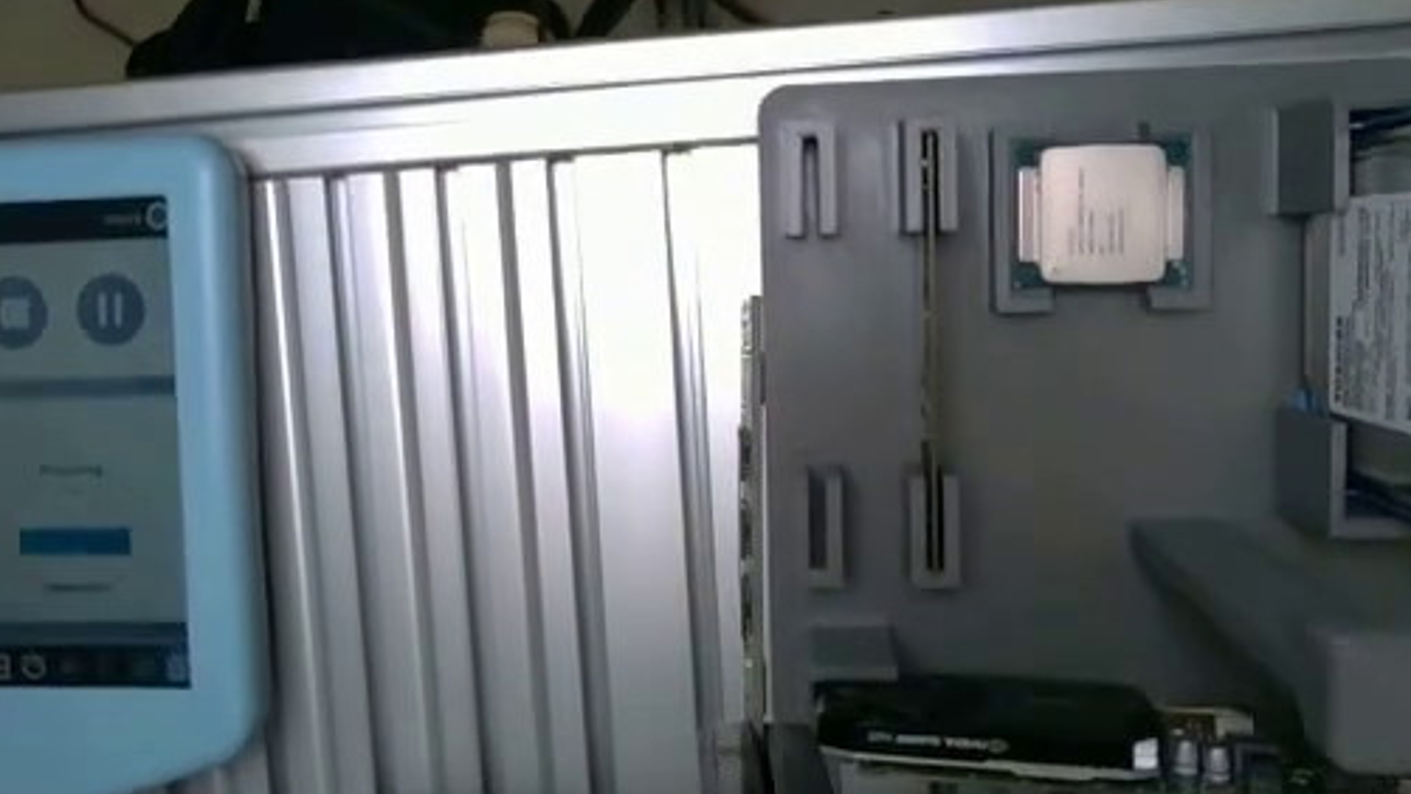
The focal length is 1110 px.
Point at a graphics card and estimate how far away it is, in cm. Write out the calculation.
Location: (987, 730)
Endpoints: (816, 712), (1164, 739)
Size in the image = sqrt((1164 - 816)^2 + (739 - 712)^2) = 349 px
True size ≈ 9.1 cm
Distance from the camera = focal length * true size / size in the image = 1110 * 9.1 / 349 = 28.9 cm
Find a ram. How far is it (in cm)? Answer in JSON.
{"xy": [927, 361], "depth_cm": 35.5}
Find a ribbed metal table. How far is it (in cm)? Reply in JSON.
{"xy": [508, 474], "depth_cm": 38.6}
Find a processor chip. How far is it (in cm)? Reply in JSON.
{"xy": [1105, 212], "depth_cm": 33.9}
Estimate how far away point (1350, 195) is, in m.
0.311
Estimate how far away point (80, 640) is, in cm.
37.2
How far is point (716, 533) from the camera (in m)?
0.380
